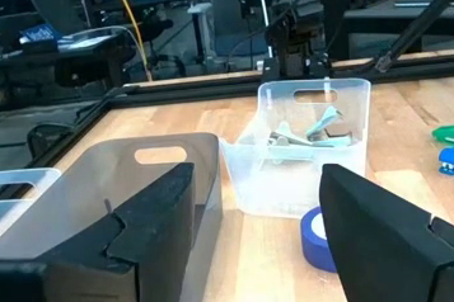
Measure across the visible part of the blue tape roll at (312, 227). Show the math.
Actual size: about 5.0 cm
Edges: (307, 214), (321, 269)
Apparent size = sqrt((321 - 307)^2 + (269 - 214)^2) = 57 px
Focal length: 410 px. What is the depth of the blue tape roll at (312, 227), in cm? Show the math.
Distance from the camera = focal length * actual size / apparent size = 410 * 5.0 / 57 = 36.0 cm
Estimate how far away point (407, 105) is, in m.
0.657
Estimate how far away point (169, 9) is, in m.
3.421
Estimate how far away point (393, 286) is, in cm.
6.9
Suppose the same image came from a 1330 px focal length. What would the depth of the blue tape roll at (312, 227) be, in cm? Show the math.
Distance from the camera = focal length * actual size / apparent size = 1330 * 5.0 / 57 = 116.7 cm
